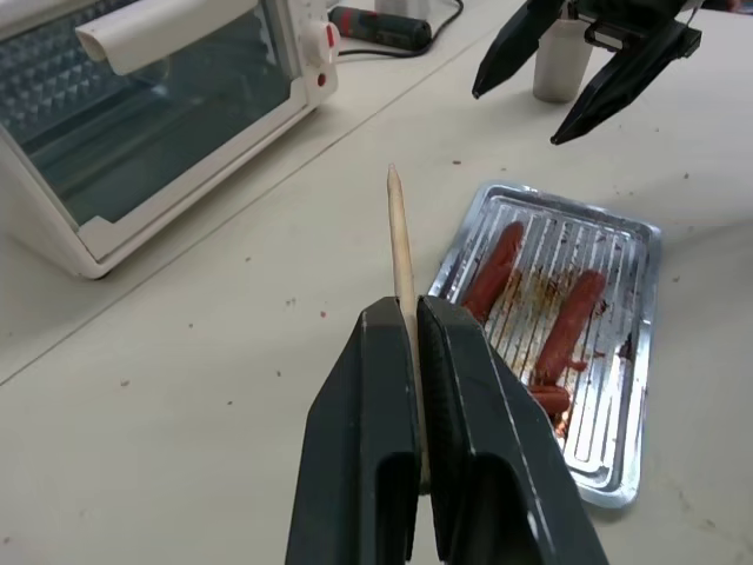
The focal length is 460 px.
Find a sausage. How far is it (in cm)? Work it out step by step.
Pixel: (577, 308)
Opposite edges: (555, 322), (581, 333)
Apparent size = √((581 − 555)² + (333 − 322)²) = 28 px
True size ≈ 1.7 cm
Depth = focal length × true size ÷ apparent size = 460 × 1.7 ÷ 28 = 27.9 cm
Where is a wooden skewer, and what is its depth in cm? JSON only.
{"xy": [398, 228], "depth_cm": 13.5}
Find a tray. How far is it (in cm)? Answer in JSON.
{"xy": [571, 236], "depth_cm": 35.0}
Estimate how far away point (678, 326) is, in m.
0.293
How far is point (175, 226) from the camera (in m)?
0.403
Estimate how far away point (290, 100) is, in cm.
43.0
